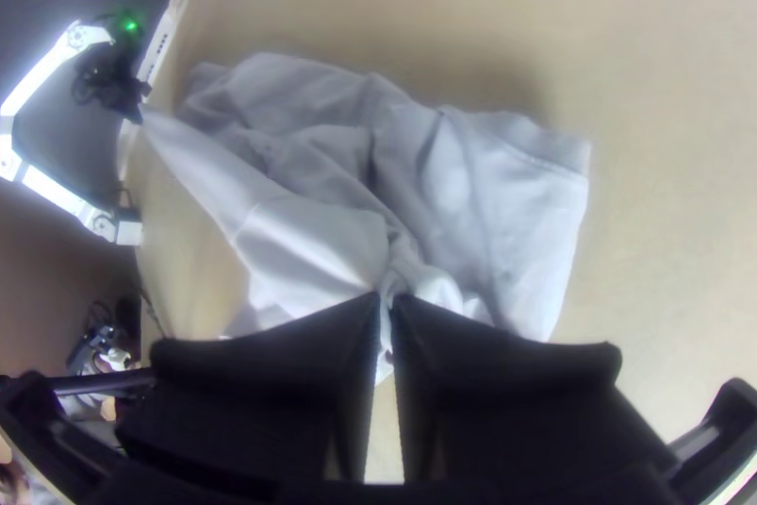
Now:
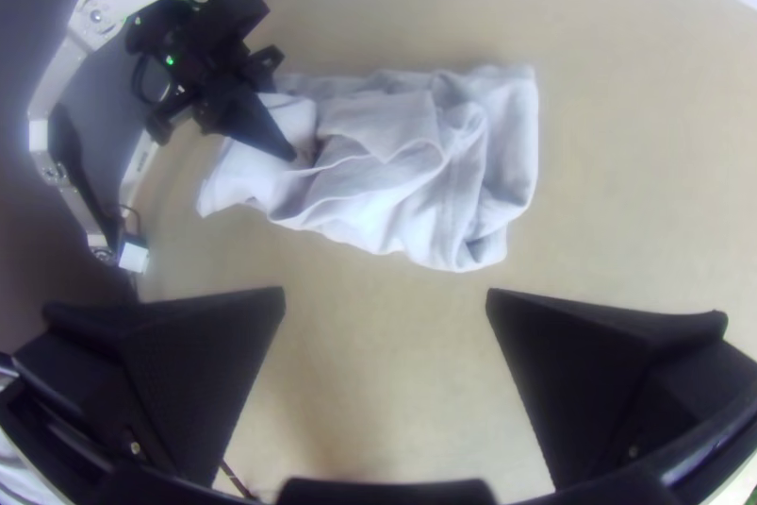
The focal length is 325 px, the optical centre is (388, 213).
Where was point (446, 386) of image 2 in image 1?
[382, 428]
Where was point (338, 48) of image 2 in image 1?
[298, 18]
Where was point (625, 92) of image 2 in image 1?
[645, 154]
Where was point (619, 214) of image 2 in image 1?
[582, 325]
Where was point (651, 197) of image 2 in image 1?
[628, 313]
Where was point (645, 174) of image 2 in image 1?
[632, 282]
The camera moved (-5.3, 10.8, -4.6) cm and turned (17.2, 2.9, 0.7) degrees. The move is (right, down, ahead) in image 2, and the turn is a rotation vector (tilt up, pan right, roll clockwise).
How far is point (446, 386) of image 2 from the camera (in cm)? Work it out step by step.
In image 1: (382, 428)
Lens distortion: too large to triangulate
Depth ≈ 20.5 cm
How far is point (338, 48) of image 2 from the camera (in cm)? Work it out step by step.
In image 1: (298, 18)
Lens distortion: too large to triangulate
Depth ≈ 40.4 cm
